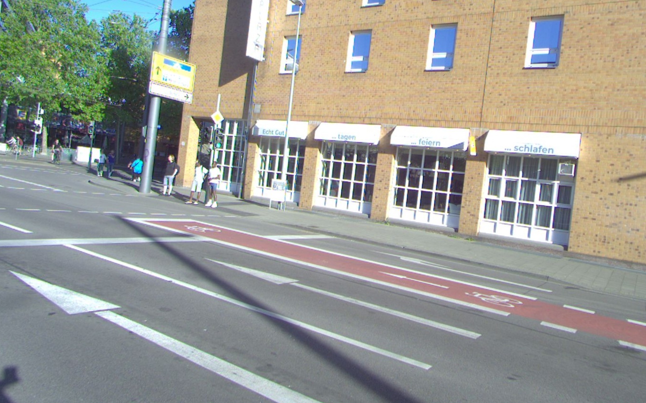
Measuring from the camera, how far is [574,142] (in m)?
14.6

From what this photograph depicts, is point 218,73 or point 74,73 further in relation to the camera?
point 74,73

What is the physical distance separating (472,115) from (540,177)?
327cm

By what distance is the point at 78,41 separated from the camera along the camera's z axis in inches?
2323

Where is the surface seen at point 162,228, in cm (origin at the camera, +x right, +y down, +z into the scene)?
(-382, 62, 1169)

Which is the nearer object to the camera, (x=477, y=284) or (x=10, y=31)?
(x=477, y=284)

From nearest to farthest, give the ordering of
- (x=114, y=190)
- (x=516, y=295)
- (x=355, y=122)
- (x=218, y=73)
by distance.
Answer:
(x=516, y=295), (x=355, y=122), (x=114, y=190), (x=218, y=73)

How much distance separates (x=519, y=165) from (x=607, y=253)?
4070 millimetres

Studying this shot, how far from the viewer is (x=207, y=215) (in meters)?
16.5

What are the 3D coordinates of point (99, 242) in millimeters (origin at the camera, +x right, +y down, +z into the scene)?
(-3934, 701, 8752)

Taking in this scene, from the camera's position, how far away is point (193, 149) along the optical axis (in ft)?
88.9

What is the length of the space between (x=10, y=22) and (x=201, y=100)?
4527 centimetres

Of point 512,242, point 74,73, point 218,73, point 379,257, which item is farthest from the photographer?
point 74,73

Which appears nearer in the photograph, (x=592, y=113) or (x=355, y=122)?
(x=592, y=113)

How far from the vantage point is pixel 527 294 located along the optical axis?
28.6ft

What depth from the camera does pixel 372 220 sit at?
63.8 ft

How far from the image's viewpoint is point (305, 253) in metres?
10.5

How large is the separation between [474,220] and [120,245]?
1226cm

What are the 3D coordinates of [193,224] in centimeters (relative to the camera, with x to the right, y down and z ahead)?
(-349, 60, 1325)

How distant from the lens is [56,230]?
9482 millimetres

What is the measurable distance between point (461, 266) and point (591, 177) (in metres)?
6.32

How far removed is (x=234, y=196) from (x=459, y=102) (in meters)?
12.4

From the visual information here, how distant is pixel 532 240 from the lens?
15803 mm
